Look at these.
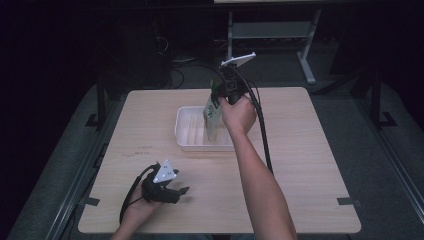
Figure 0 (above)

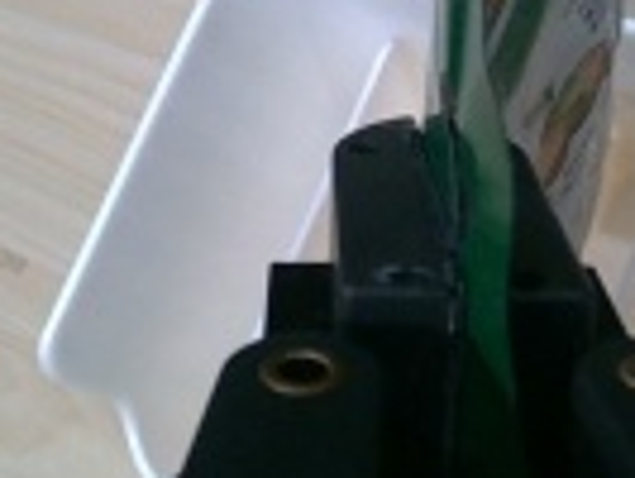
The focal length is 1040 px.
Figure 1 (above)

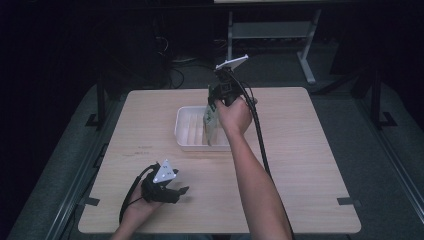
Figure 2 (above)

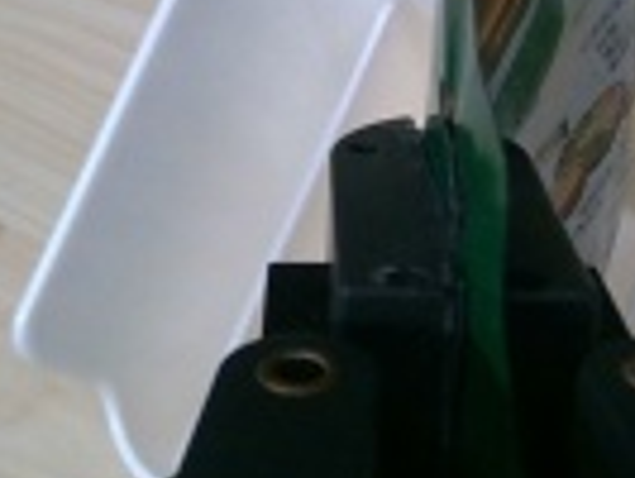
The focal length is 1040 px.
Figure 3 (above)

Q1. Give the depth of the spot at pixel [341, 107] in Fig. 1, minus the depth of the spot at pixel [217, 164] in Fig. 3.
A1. 42 mm

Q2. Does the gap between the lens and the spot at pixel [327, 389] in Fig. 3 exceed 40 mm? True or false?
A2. true

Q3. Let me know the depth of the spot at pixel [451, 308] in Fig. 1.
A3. 82 mm

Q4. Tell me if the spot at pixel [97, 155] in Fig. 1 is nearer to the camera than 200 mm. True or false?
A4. false

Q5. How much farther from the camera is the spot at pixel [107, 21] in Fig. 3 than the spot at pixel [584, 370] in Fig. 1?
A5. 286 mm

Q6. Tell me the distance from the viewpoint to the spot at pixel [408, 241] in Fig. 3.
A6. 88 mm

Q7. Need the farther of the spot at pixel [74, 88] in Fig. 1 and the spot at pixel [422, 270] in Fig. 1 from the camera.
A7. the spot at pixel [74, 88] in Fig. 1

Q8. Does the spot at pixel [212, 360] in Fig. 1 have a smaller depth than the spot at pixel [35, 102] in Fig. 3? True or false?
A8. true

